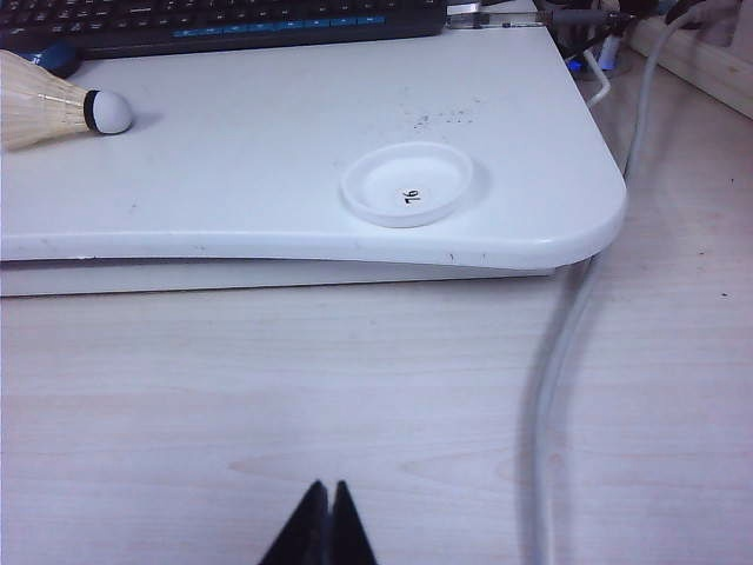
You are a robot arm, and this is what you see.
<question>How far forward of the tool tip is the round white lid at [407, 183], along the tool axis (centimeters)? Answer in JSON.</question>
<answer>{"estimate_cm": 20.3}</answer>
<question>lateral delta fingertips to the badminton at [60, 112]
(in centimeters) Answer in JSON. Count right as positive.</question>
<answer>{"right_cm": -20.0}</answer>
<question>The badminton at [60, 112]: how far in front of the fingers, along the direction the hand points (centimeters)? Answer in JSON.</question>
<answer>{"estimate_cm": 27.7}</answer>
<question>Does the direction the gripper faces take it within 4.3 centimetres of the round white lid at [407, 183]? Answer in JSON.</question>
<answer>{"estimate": true}</answer>
